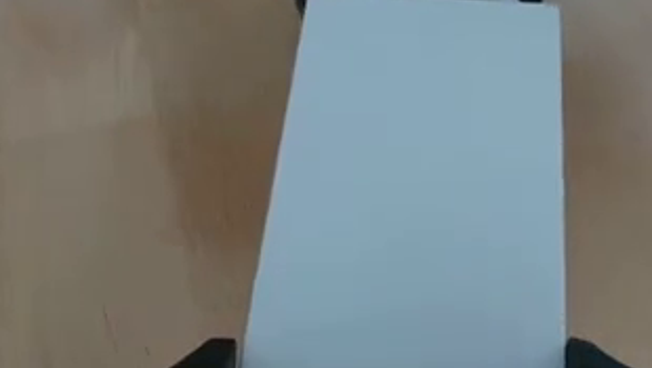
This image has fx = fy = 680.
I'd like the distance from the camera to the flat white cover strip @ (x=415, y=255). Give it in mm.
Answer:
110 mm.
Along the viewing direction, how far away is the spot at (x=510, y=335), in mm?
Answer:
102 mm.
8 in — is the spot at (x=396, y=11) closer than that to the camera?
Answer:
Yes.
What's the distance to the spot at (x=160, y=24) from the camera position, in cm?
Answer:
22.5 cm.
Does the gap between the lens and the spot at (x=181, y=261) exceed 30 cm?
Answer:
No.
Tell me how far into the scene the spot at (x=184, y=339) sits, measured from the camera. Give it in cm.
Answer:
15.4 cm.
